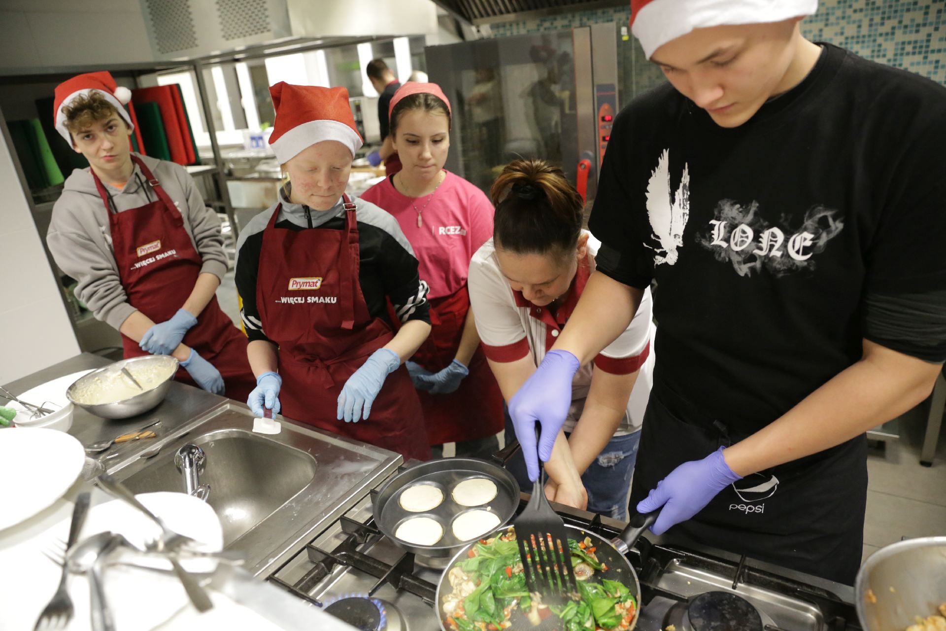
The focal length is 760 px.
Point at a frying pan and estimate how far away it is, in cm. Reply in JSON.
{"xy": [448, 507], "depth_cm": 142.8}
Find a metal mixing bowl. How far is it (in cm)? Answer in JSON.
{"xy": [132, 401], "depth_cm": 178.9}
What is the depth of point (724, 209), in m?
1.224
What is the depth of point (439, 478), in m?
1.487
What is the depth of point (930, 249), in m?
1.072
